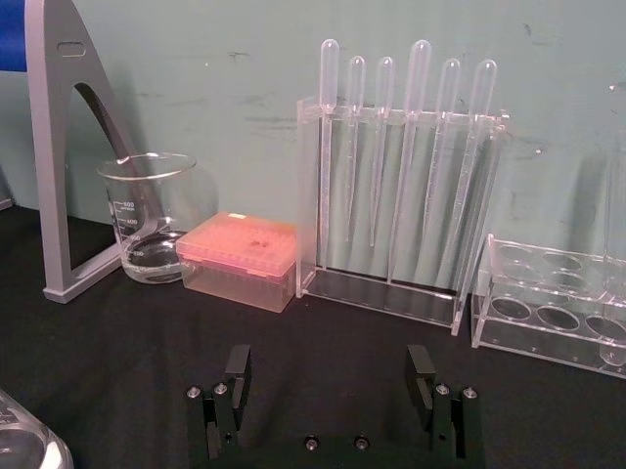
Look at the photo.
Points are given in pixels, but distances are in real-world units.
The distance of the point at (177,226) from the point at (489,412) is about 31.3 centimeters.
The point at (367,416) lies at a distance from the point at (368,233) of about 18.7 centimeters.
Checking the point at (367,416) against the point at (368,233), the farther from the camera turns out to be the point at (368,233).
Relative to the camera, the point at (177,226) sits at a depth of 38.5 centimeters.
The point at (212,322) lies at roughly 34.7 centimeters from the camera.
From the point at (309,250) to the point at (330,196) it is 6.0 centimeters.
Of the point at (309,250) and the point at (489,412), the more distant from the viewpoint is the point at (309,250).
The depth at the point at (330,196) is 39.3 centimeters.
